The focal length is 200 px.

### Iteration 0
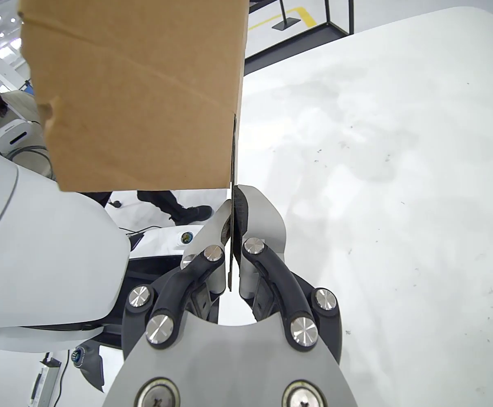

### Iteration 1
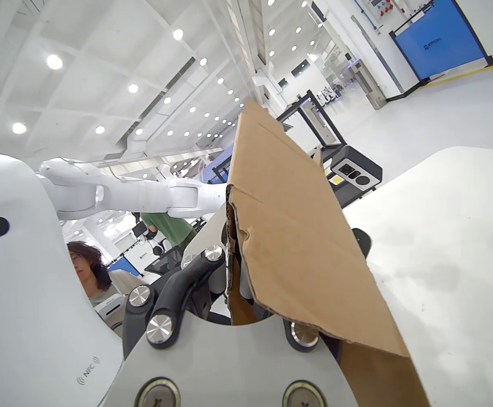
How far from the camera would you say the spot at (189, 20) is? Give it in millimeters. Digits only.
3195

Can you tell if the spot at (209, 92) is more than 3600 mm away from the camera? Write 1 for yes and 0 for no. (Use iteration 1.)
1

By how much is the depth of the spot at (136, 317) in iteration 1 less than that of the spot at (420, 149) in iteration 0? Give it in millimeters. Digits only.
188

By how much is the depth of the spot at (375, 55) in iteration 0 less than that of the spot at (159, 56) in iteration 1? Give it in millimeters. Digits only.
2970

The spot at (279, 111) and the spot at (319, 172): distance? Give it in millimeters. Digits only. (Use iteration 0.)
188

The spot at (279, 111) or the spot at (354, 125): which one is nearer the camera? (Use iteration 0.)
spot at (354, 125)

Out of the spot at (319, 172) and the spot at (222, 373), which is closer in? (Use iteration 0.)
spot at (222, 373)

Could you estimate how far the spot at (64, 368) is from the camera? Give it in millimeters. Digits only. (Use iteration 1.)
228

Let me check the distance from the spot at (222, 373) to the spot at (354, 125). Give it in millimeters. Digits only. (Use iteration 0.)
362

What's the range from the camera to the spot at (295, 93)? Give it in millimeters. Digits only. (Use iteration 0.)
417

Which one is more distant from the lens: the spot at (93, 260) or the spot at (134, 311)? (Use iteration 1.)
spot at (93, 260)

